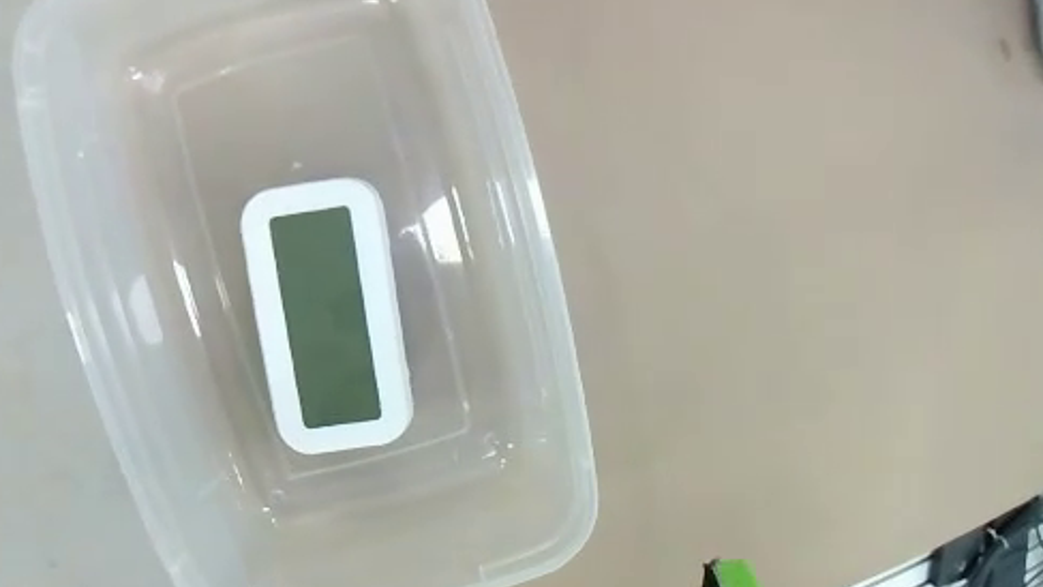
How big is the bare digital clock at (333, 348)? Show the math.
Real size: about 13.6 cm
Opposite edges: (306, 182), (350, 448)
Apparent size = sqrt((350 - 306)^2 + (448 - 182)^2) = 270 px
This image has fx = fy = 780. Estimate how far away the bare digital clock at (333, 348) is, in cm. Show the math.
Distance from the camera = focal length * real size / apparent size = 780 * 13.6 / 270 = 39.3 cm
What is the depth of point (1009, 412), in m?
0.488
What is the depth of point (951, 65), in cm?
42.1
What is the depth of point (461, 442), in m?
0.454
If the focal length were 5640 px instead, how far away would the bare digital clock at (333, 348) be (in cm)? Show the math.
Distance from the camera = focal length * real size / apparent size = 5640 * 13.6 / 270 = 284.1 cm
